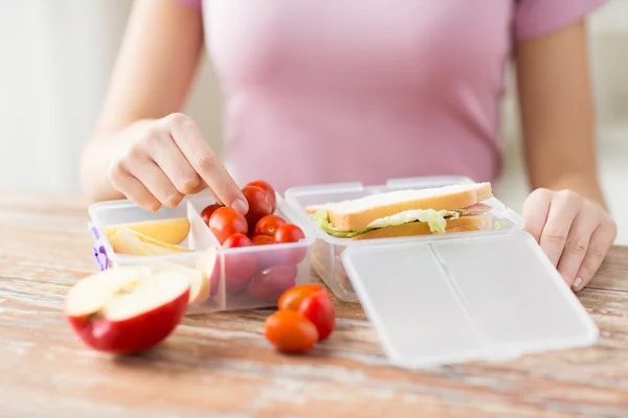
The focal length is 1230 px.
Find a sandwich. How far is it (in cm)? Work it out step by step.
Pixel: (408, 212)
Edge pixels: (314, 221), (490, 206)
Size in the image = sqrt((490 - 314)**2 + (221 - 206)**2) = 177 px
Physical size ~ 11.7 cm
Distance = focal length * physical size / size in the image = 1230 * 11.7 / 177 = 81.3 cm
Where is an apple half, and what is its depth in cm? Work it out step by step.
Pixel: (127, 307)
Edge pixels: (67, 319), (188, 296)
Size in the image = sqrt((188 - 67)**2 + (319 - 296)**2) = 123 px
Physical size ~ 7.2 cm
Distance = focal length * physical size / size in the image = 1230 * 7.2 / 123 = 72.0 cm
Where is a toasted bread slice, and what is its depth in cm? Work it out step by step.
Pixel: (403, 202)
Edge pixels: (311, 212), (491, 189)
Size in the image = sqrt((491 - 311)**2 + (212 - 189)**2) = 181 px
Physical size ~ 12.1 cm
Distance = focal length * physical size / size in the image = 1230 * 12.1 / 181 = 82.2 cm
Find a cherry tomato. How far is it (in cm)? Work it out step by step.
Pixel: (290, 331)
Edge pixels: (264, 323), (317, 341)
Size in the image = sqrt((317 - 264)**2 + (341 - 323)**2) = 56 px
Physical size ~ 3.3 cm
Distance = focal length * physical size / size in the image = 1230 * 3.3 / 56 = 72.5 cm
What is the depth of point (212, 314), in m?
0.778
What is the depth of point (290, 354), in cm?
72.1
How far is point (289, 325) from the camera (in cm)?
71.4
